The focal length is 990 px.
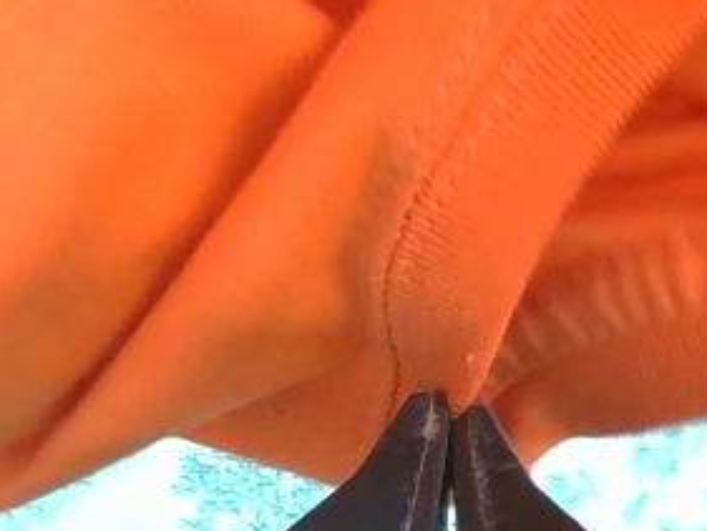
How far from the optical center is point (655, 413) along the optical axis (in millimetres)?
141

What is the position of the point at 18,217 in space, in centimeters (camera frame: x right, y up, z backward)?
(-3.8, 0.5, -11.9)

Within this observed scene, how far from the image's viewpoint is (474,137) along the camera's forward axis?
11.6 centimetres

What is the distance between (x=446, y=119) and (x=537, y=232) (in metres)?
0.02

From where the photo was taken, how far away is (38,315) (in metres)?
0.13

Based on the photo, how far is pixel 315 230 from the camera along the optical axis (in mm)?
129

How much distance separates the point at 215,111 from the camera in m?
0.13

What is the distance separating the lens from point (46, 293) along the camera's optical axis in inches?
4.92

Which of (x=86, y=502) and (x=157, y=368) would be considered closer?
(x=157, y=368)

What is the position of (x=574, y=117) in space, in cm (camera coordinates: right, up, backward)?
(2.6, 1.8, -11.5)

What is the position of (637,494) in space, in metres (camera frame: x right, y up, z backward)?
(0.114, -0.091, -0.382)

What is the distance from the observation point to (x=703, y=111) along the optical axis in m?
0.14

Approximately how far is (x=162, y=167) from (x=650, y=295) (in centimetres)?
6.8

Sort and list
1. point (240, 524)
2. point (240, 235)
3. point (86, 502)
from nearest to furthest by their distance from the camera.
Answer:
point (240, 235), point (86, 502), point (240, 524)

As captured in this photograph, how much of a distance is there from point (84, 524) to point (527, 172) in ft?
0.59

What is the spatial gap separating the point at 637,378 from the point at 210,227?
0.06m

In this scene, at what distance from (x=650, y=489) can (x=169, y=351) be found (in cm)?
29.9

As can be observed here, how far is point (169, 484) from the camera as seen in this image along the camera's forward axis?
10.47 inches

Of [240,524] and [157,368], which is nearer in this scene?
[157,368]

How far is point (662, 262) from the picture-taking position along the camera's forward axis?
5.30 inches

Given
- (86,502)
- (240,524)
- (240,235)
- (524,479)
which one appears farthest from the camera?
(240,524)

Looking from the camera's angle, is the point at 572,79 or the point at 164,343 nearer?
the point at 572,79
